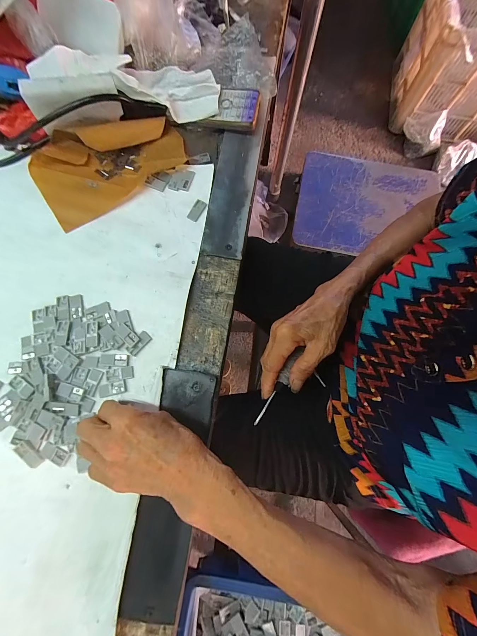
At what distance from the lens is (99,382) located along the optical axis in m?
0.292

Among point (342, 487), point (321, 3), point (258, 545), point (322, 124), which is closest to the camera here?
point (258, 545)

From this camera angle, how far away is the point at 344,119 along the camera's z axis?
127.4cm

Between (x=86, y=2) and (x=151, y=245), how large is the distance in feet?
1.108

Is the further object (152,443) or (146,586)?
(146,586)

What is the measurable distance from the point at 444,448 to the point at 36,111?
547 millimetres

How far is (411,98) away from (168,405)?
4.745 feet

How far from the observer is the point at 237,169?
14.13 inches

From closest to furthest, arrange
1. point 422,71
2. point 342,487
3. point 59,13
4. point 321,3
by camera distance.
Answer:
point 342,487 < point 59,13 < point 321,3 < point 422,71

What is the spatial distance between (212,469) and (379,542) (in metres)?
0.357

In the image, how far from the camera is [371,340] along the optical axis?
28.9 centimetres

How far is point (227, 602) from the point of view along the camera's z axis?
0.359 meters

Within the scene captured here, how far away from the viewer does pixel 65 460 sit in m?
0.271

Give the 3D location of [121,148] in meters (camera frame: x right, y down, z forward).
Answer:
(-0.160, -0.231, 0.364)

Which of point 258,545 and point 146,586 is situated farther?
point 146,586

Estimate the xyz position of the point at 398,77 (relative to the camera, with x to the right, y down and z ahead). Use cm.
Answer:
(70.1, -105.5, 117.4)

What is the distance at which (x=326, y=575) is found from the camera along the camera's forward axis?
19.5 centimetres

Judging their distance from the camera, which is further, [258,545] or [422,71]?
[422,71]

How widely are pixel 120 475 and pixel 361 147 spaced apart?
1.493m

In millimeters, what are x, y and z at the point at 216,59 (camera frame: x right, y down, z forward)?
(-31, -365, 378)

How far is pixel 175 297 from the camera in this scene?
0.306m

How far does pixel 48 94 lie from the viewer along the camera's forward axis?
1.024 ft

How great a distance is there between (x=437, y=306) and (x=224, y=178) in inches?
11.33
